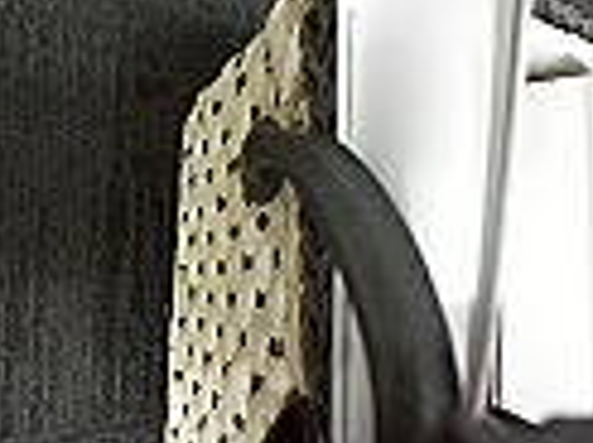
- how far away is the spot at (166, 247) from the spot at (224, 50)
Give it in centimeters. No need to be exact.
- Estimated: 15 centimeters.
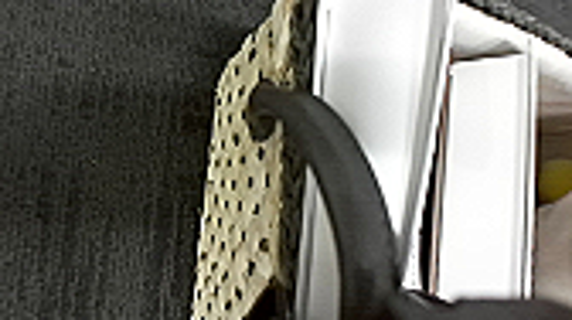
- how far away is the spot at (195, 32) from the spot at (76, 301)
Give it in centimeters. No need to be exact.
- Estimated: 24 centimeters.
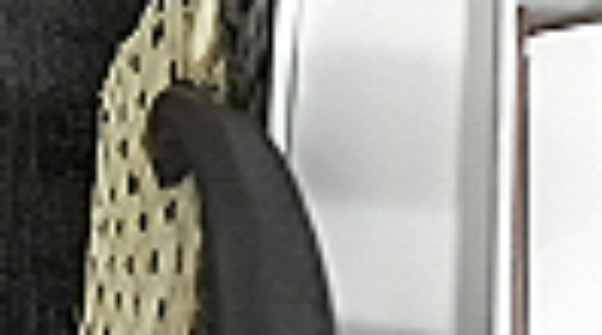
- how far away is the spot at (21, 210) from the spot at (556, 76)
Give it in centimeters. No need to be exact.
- Estimated: 23 centimeters.
